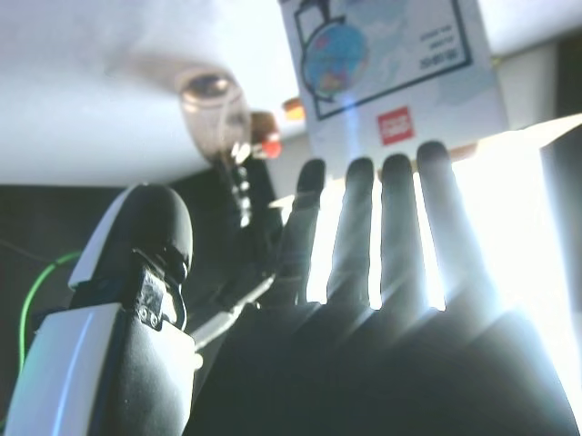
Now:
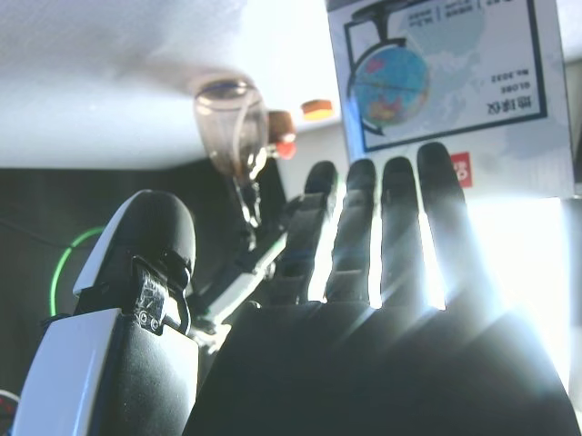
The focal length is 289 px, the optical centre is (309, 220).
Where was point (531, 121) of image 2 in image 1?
[459, 69]
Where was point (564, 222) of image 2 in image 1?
[555, 204]
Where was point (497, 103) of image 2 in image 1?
[428, 58]
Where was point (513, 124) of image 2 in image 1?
[443, 75]
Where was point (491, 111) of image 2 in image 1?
[423, 66]
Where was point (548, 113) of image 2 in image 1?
[473, 59]
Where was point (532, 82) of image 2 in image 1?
[455, 35]
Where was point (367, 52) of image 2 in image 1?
[314, 32]
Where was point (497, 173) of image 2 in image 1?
[436, 120]
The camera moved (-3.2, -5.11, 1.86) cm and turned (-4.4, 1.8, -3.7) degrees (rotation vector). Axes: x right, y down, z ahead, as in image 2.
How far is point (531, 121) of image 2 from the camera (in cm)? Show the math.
In image 1: (459, 69)
Lens distortion: too large to triangulate
Depth by eye ≈ 17.1 cm
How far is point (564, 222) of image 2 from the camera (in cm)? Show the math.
In image 1: (555, 204)
Lens distortion: too large to triangulate
Depth by eye ≈ 57.6 cm
